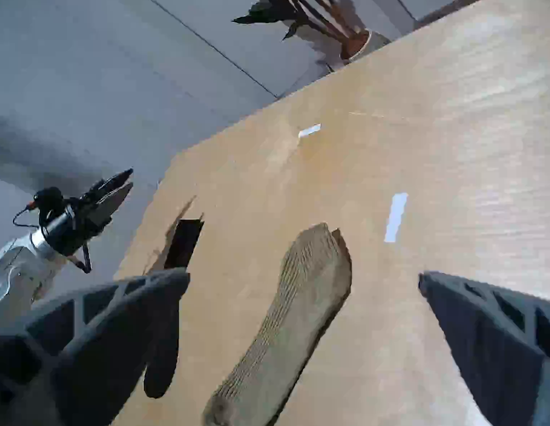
[request] What depth does the camera see the spot at (77, 193) at?
[reply] 2243 millimetres
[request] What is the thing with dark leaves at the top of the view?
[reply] A potted plant
[request] Give me the depth of the spot at (336, 381).
[reply] 260 millimetres
[request] Is the spot at (353, 135) set back farther from the camera than the olive sock @ (286, 334)? (Y/N)
[reply] Y
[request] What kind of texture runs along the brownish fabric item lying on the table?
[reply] Ribbed lines
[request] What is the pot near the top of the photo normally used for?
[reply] It is used to hold a growing plant.
[request] Guess how far the spot at (414, 13) is from the lens.
[reply] 1675 millimetres
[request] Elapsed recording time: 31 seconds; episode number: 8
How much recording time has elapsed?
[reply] 31 seconds
